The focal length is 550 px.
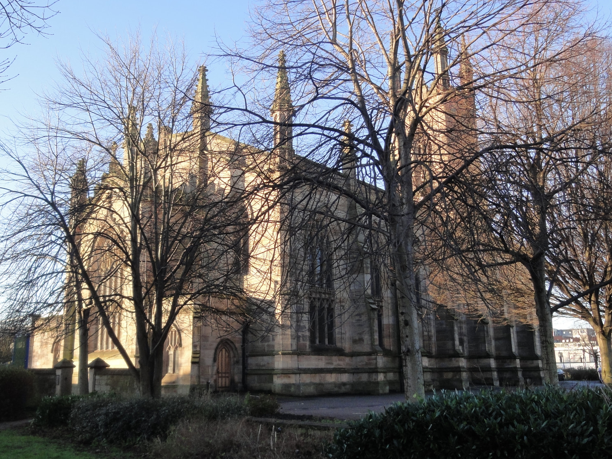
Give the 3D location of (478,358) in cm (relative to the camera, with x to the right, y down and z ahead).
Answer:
(993, 742, 3191)

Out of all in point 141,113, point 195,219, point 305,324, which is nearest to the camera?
point 195,219

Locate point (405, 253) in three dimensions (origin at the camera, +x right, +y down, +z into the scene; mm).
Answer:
(1406, 347, 7875)

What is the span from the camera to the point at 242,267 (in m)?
10.2

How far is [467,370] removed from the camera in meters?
30.6

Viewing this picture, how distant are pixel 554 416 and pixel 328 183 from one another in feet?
14.4

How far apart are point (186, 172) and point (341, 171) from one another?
801 centimetres

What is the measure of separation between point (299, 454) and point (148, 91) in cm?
1153

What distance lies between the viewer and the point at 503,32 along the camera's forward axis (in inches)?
359

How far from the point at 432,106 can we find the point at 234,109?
330cm

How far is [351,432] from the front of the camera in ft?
20.8

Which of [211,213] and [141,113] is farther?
[141,113]

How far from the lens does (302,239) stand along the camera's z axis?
9.25 meters

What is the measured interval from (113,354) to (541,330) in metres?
19.1

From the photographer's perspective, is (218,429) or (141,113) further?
(141,113)

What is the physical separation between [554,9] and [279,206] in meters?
5.86

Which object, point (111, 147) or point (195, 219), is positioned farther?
point (111, 147)

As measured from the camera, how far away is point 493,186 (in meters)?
7.46

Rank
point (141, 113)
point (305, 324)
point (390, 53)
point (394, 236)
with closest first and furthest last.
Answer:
point (394, 236)
point (390, 53)
point (141, 113)
point (305, 324)

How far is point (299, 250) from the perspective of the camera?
9144 mm

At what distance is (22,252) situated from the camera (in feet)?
45.4

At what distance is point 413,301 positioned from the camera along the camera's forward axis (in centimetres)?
784

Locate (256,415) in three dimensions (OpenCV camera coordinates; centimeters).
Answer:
(-108, 409, 1193)
